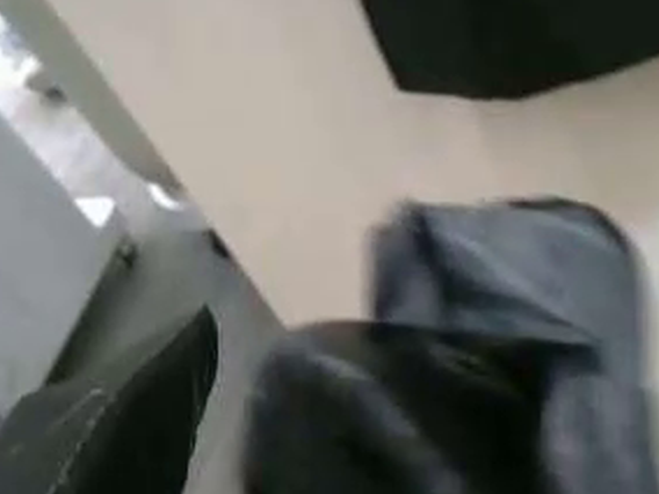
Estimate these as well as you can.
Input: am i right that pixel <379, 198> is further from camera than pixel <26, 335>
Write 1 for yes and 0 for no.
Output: 0
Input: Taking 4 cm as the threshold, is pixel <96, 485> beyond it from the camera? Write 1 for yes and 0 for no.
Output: 1
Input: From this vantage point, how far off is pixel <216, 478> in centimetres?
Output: 108 cm.
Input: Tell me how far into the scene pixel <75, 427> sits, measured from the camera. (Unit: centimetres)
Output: 9 cm.
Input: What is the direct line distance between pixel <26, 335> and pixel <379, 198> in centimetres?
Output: 84 cm.
